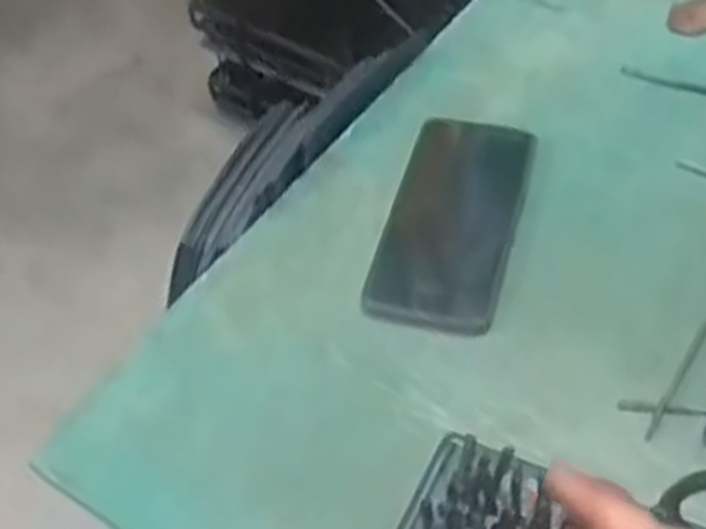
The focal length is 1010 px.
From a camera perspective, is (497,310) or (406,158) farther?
(406,158)

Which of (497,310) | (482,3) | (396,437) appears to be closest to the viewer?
(396,437)

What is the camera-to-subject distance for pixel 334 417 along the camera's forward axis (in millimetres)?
530

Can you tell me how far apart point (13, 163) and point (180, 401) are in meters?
1.10

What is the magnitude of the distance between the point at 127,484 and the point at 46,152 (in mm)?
1130

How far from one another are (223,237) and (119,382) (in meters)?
0.12

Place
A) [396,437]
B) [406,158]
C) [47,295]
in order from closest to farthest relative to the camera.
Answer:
[396,437]
[406,158]
[47,295]

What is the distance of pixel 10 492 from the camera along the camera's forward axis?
3.813 feet

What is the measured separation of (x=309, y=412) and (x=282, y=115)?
24.5 centimetres

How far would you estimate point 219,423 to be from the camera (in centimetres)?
52.8

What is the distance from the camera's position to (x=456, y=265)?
0.59 m

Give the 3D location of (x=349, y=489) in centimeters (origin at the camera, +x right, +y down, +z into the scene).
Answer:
(-0.2, 11.2, 50.2)

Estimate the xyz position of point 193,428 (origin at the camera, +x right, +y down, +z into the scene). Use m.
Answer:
(-0.083, 0.085, 0.525)

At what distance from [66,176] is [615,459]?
1.21 metres

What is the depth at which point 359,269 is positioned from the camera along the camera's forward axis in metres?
0.60

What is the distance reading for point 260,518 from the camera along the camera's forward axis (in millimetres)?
494

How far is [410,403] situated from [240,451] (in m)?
0.09

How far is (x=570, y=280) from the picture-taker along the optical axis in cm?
58.2

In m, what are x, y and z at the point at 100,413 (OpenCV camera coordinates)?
(-0.131, 0.078, 0.527)

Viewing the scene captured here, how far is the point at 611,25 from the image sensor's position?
735 millimetres

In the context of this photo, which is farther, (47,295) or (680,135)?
(47,295)

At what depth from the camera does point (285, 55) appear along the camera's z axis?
1550 millimetres
